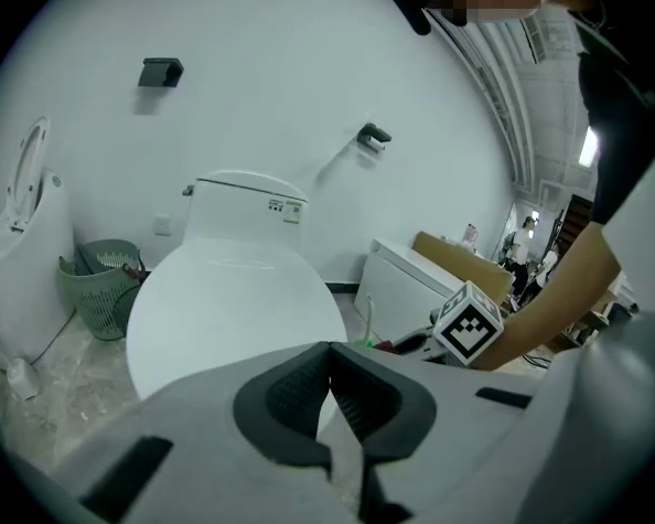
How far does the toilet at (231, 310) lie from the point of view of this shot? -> About 8.8 inches
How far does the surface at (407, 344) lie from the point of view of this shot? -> About 10.7 inches
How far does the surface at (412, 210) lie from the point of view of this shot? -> About 48.7 inches
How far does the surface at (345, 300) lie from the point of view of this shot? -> About 47.5 inches
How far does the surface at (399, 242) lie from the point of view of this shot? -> About 52.5 inches
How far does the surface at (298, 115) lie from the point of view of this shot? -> About 25.9 inches
